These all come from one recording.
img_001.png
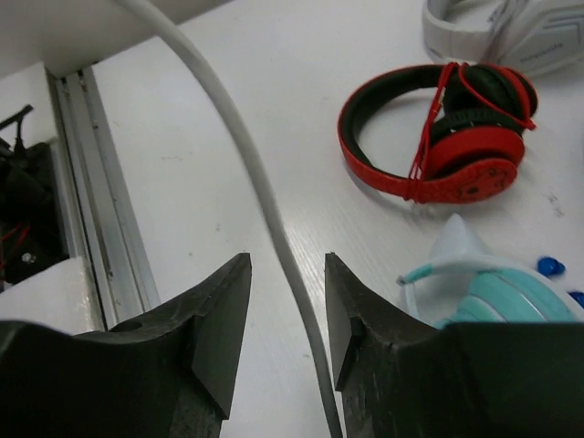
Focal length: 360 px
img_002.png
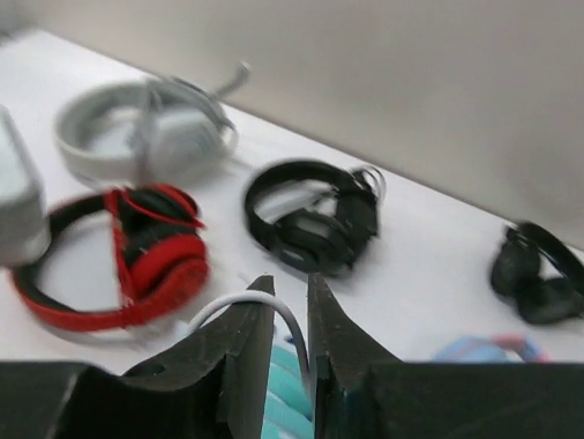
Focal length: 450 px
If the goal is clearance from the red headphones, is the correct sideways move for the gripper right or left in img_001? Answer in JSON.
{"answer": "left"}
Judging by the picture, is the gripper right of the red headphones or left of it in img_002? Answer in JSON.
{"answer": "right"}
